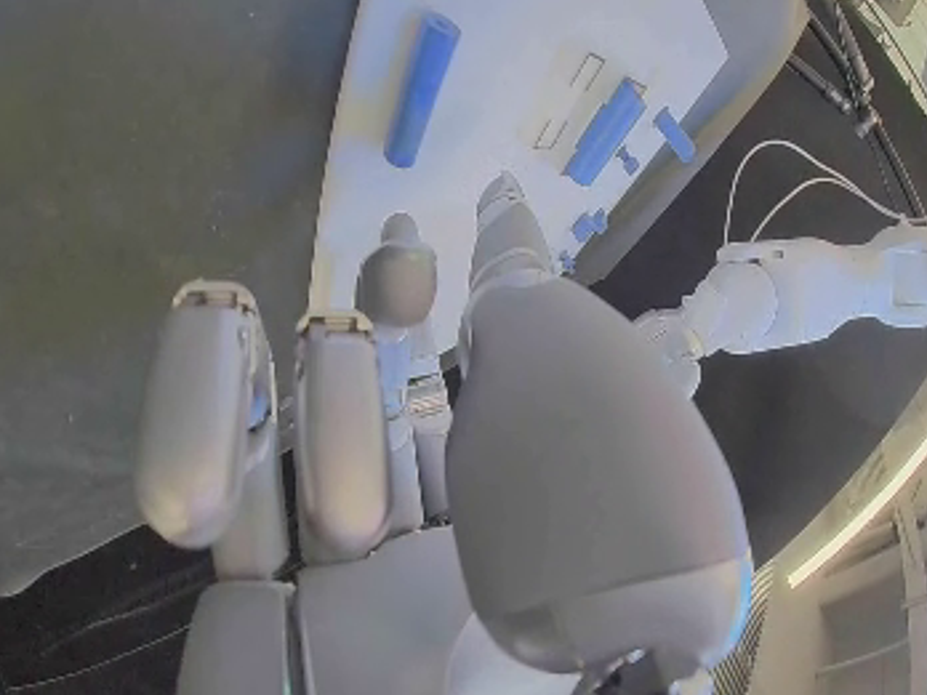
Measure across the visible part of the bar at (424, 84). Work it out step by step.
Real size ≈ 4.9 cm
Opposite edges: (402, 165), (443, 16)
Size in pixels = √((443 - 402)² + (165 - 16)²) = 155 px
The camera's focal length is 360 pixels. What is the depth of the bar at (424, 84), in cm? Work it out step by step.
Distance = focal length · real size / size in pixels = 360 · 4.9 / 155 = 11.4 cm
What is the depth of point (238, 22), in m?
0.075
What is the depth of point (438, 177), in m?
0.182
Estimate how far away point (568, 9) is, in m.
0.144
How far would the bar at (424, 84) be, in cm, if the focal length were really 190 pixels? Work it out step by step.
Distance = focal length · real size / size in pixels = 190 · 4.9 / 155 = 6.0 cm
